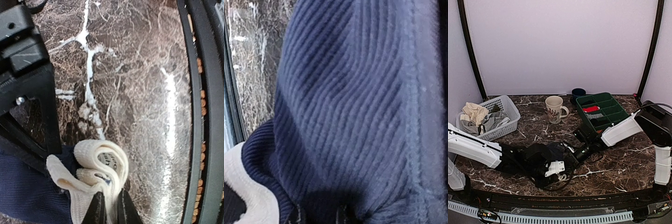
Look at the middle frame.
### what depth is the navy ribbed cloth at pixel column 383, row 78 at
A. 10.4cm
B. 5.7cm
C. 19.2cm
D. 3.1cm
B

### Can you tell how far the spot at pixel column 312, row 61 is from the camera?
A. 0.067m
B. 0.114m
A

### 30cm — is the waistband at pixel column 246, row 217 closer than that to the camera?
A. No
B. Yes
B

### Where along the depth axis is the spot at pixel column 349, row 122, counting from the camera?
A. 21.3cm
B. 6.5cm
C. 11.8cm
B

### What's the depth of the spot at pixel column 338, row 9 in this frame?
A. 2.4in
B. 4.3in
A

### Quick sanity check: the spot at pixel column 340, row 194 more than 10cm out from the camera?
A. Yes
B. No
B

